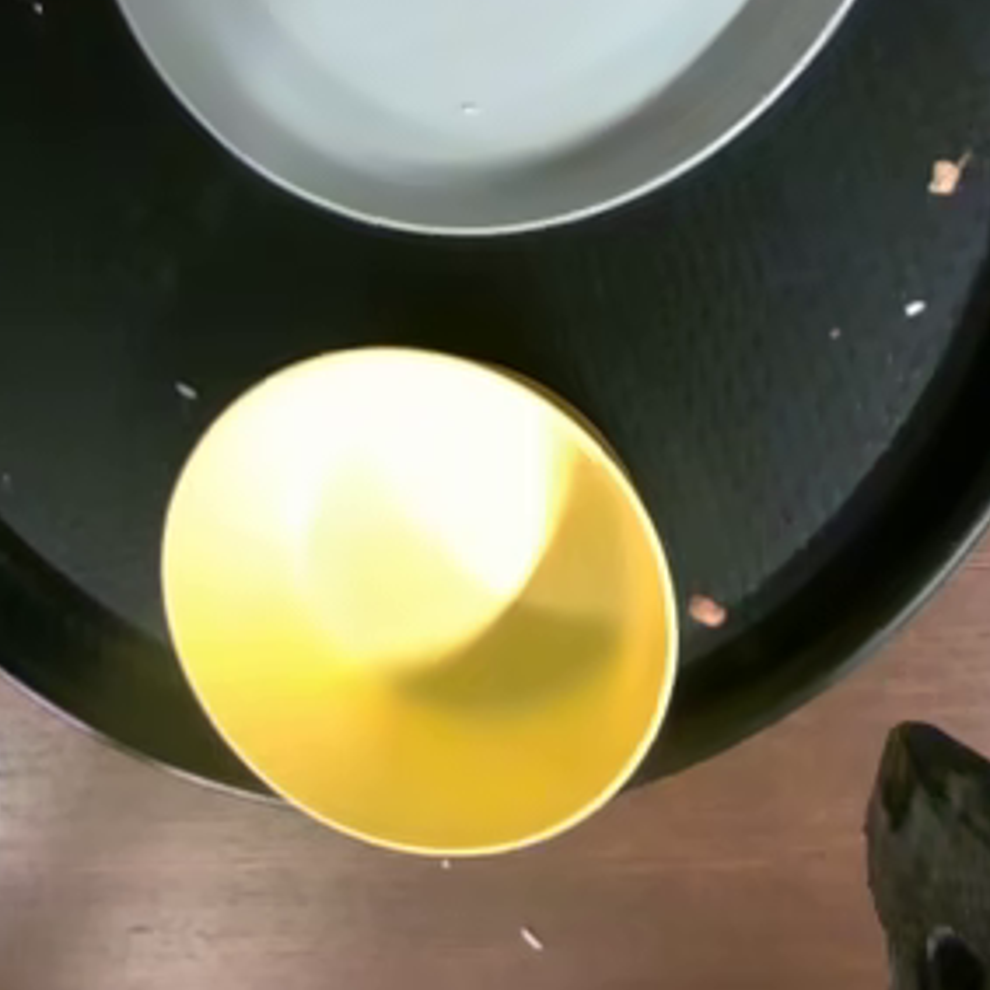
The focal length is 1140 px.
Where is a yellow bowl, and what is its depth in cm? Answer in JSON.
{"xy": [414, 561], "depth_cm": 29.6}
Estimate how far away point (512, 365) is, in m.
0.282
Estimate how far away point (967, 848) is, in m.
0.078
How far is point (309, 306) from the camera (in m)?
0.297
